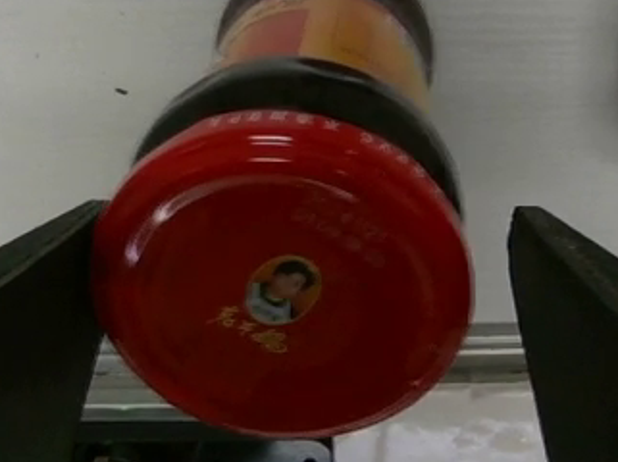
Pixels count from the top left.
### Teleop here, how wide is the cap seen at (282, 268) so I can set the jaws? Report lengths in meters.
0.063

